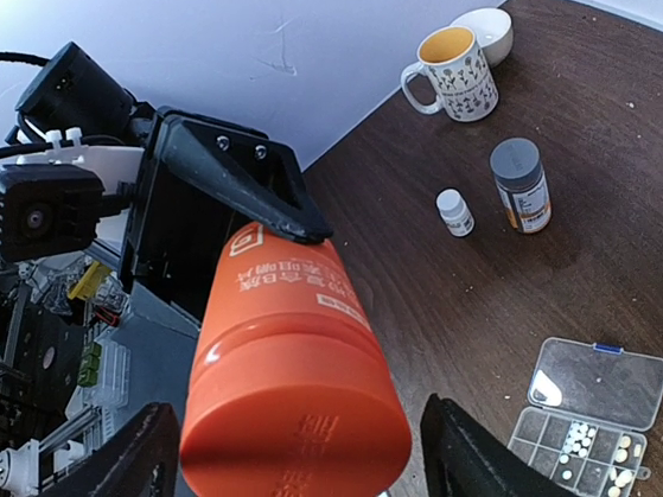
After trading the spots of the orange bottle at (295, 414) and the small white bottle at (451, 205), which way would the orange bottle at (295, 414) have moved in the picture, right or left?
right

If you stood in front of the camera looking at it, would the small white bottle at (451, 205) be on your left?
yes

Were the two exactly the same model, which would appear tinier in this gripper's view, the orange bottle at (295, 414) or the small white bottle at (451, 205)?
the small white bottle

